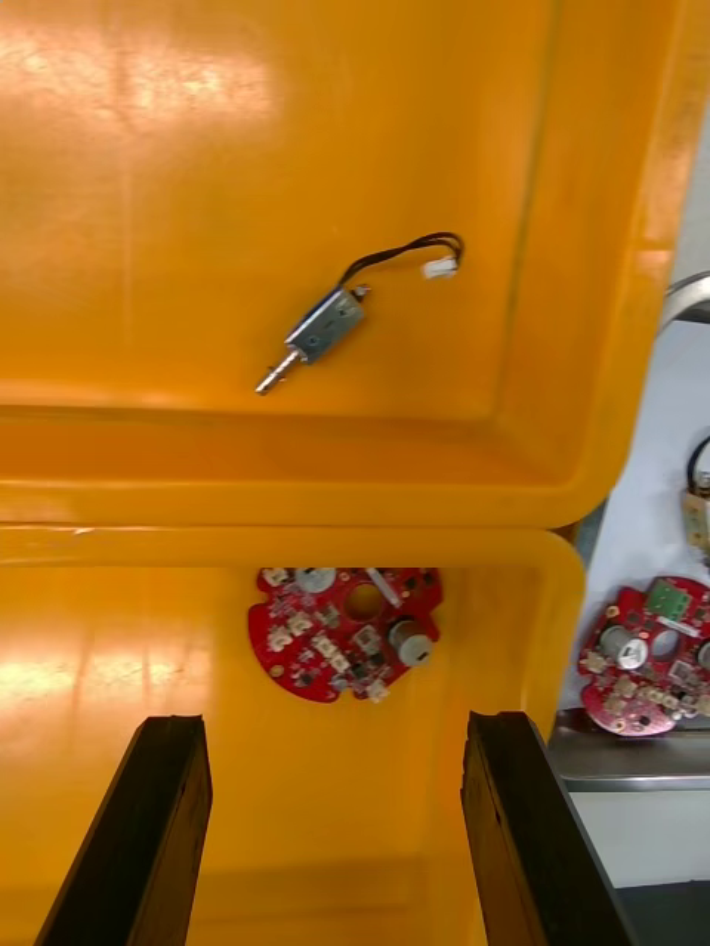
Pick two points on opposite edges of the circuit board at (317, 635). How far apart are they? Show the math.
Physical span ≈ 9.2 cm
Opposite edges: (249, 635), (438, 635)
Span in the image = 438 − 249 = 189 px
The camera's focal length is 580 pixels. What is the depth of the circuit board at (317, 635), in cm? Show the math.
Depth = focal length × physical span / span in the image = 580 × 9.2 / 189 = 28.2 cm
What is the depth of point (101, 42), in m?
0.194
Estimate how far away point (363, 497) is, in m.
0.189
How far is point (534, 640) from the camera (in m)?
0.216
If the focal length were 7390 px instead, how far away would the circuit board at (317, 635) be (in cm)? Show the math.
Depth = focal length × physical span / span in the image = 7390 × 9.2 / 189 = 359.7 cm
